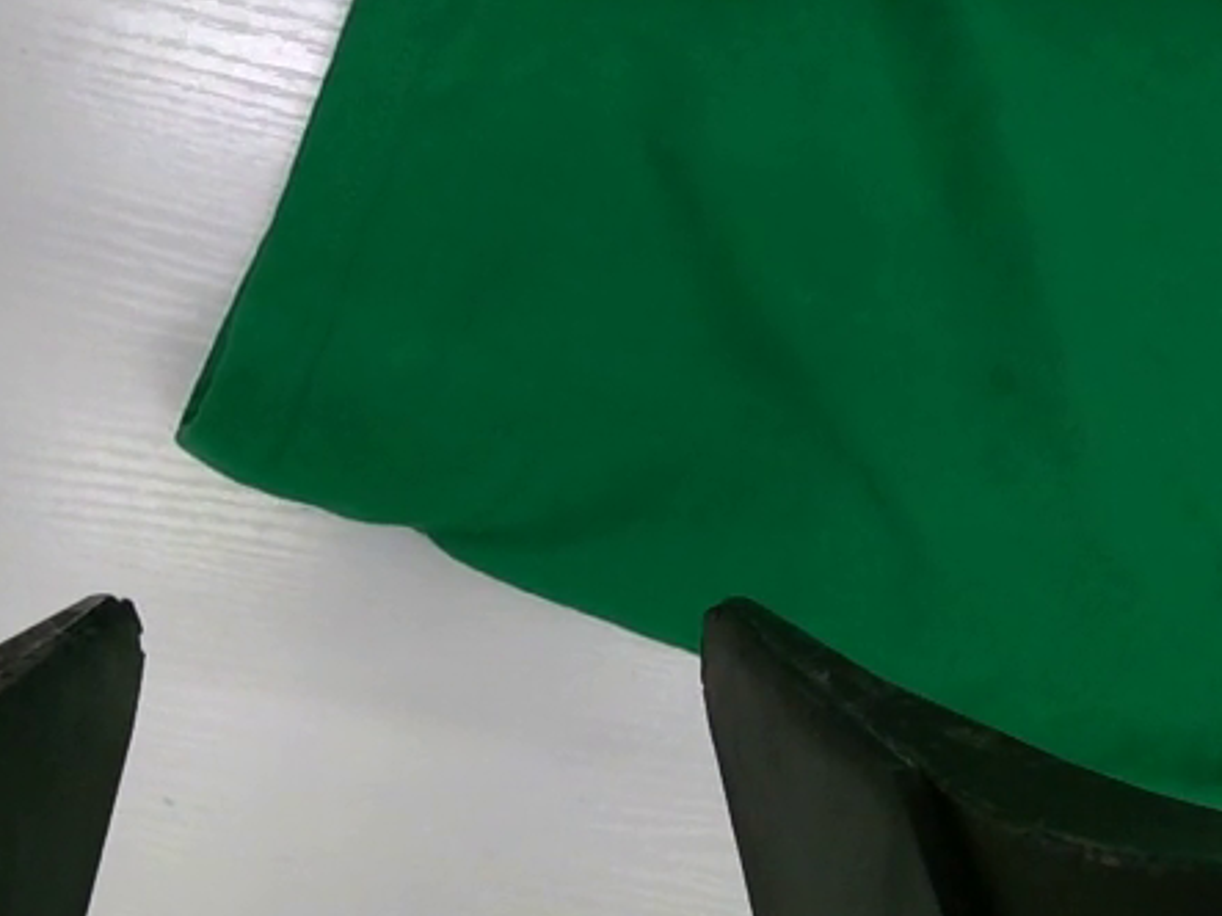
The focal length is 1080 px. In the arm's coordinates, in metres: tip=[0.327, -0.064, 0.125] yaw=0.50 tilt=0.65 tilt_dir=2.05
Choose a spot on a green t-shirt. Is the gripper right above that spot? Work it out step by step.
Green t-shirt: at (806, 219)
Where the gripper would land: (432, 458)
Offset right in the image ≈ 0.084 m
Offset up in the image ≈ 0.053 m
Image right, in the arm's axes = (cos(yaw), sin(yaw)) = (cos(0.50), sin(0.50)) = (0.878, 0.479)
Image up, in the arm's axes = (-sin(yaw), cos(yaw)) = (-0.479, 0.878)
Move = offset right × image right + offset up × image up = 0.084 × (0.878, 0.479) + 0.053 × (-0.479, 0.878) = (0.048, 0.087) m
Target = tip + move = (0.327, -0.064) + (0.048, 0.087) = (0.375, 0.023) m
Length of the move = √(0.048² + 0.087²) = 0.099 m
Lined up (within 0.02 m)? 0.099 ≥ 0.02, so no
